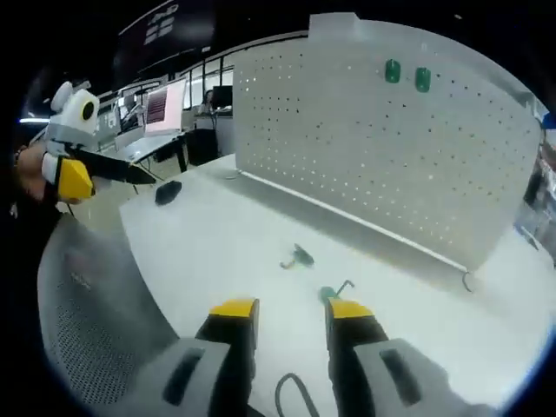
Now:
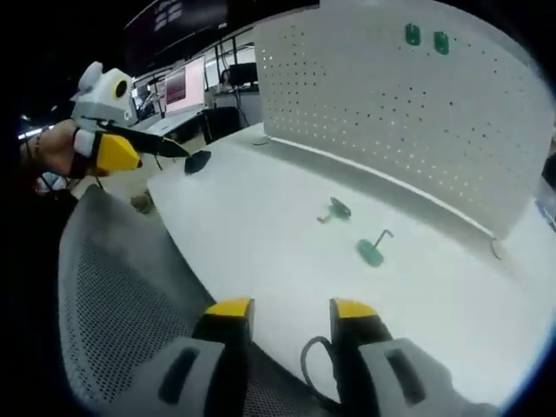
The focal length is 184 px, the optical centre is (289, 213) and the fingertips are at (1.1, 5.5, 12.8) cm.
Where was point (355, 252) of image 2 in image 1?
[317, 299]
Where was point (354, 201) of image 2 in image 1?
[317, 246]
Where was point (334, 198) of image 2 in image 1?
[297, 245]
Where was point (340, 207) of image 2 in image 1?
[304, 254]
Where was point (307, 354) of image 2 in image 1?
[281, 391]
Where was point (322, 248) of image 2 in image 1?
[283, 296]
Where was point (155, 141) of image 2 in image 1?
[122, 167]
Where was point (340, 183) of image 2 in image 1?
[305, 226]
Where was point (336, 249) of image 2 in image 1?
[298, 296]
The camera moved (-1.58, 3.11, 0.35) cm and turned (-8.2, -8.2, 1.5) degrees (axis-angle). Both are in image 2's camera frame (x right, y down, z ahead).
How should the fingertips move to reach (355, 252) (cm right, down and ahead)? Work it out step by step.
Same point in image 1: (317, 299)
Lens distortion: too large to triangulate
Estimated depth ≈ 23.7 cm
Right of the camera ≈ 9.0 cm
Down from the camera ≈ 5.4 cm
From the fingertips = (right, down, depth) - fingertips = (9.0, 5.4, 23.7) - (1.1, 5.5, 12.8) = (7.9, -0.1, 10.9) cm
Between the fingers? no
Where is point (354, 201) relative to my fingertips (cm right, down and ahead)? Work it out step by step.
Same point in image 1: (317, 246)
Lens distortion: small
With the camera's turn undone = (317, 246) rotated by (8.2, 8.2, -1.5) degrees = (345, 219)
Parallax in y = 219 - 201 = 18 px
Pixels from centre = 219 - 213 = 6 px
Depth = (focal length * move down - pixels from centre * move ahead) / parallax = (184 * 3.11 - 6 * 0.35) / 18 = (572.24 - 2.1) / 18 = 570.14 / 18 = 31.7 cm
Right of the camera ≈ 11.5 cm
Down from the camera ≈ -2.2 cm
From the fingertips = (right, down, depth) - fingertips = (11.5, -2.2, 31.7) - (1.1, 5.5, 12.8) = (10.4, -7.7, 18.9) cm
Between the fingers? no
